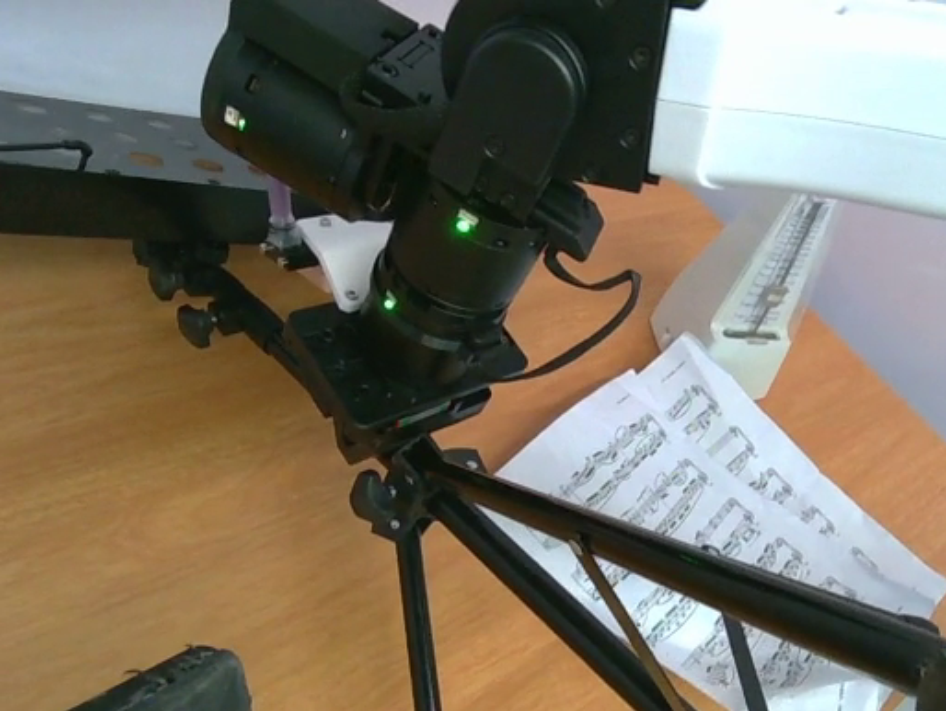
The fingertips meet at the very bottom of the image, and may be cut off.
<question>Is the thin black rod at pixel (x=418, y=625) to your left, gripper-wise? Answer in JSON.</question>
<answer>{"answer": true}</answer>
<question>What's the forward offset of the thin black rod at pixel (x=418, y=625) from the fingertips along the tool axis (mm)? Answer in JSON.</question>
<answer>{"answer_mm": 204}</answer>
